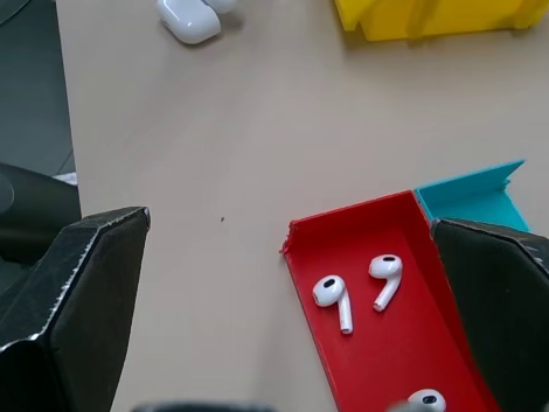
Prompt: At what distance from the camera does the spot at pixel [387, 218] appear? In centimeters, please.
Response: 26.5

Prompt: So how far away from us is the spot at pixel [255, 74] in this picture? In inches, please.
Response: 12.8

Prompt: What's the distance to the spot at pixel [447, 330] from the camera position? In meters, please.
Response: 0.243

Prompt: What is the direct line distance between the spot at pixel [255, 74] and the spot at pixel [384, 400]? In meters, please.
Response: 0.224

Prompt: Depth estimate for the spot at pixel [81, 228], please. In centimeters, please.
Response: 7.5

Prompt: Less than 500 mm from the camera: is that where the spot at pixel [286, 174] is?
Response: yes

